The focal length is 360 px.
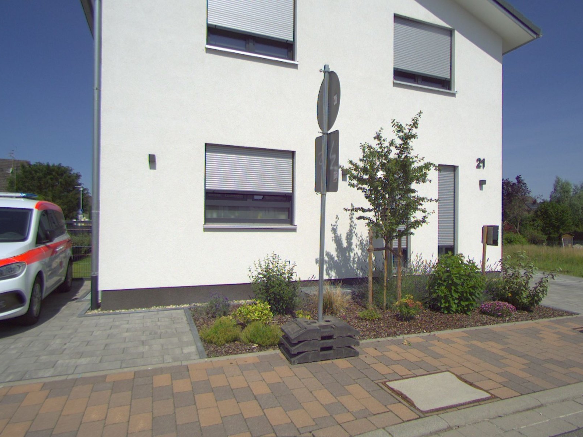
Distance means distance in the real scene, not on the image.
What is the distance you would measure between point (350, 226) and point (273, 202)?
166 centimetres

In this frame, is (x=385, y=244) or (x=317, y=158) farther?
(x=385, y=244)

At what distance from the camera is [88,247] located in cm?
567

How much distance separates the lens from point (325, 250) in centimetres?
704

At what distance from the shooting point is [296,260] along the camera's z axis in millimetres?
6831

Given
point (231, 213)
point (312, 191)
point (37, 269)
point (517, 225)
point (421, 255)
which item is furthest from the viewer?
point (517, 225)

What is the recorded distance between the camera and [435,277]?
598 centimetres

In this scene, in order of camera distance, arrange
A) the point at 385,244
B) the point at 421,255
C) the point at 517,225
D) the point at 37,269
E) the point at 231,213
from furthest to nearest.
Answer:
the point at 517,225 → the point at 421,255 → the point at 385,244 → the point at 231,213 → the point at 37,269

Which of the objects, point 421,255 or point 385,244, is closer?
point 385,244

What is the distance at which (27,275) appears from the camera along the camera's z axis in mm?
4686

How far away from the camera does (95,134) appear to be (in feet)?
18.3

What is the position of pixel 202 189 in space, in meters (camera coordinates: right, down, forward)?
(-1.57, -0.49, 6.35)

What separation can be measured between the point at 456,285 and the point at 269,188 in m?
3.59

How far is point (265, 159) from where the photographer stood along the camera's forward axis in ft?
22.0

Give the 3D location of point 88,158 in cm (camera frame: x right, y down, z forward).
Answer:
(-323, -92, 571)

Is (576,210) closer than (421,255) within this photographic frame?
No

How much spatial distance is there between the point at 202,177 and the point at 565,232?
60.2 meters

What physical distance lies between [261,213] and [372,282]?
8.09 ft

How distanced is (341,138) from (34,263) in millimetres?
5610

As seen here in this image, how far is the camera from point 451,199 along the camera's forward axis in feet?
27.2

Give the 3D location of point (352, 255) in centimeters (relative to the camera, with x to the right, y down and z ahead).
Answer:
(123, 73, 729)

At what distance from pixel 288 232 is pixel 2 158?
5535 centimetres

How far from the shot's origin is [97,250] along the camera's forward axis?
561 centimetres
